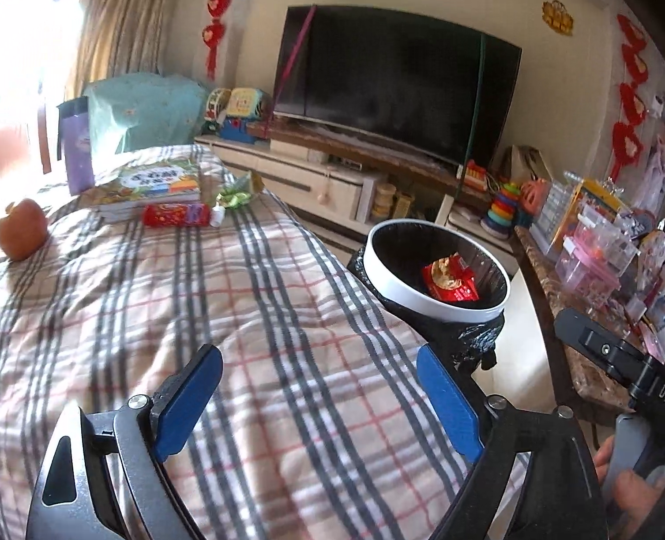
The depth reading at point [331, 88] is 119.3 centimetres.
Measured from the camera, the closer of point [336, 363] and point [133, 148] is point [336, 363].
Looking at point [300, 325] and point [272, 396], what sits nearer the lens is point [272, 396].
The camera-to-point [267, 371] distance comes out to 19.0 centimetres.
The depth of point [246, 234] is 31.9 centimetres.
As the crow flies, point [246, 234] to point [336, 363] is 19.3 centimetres.
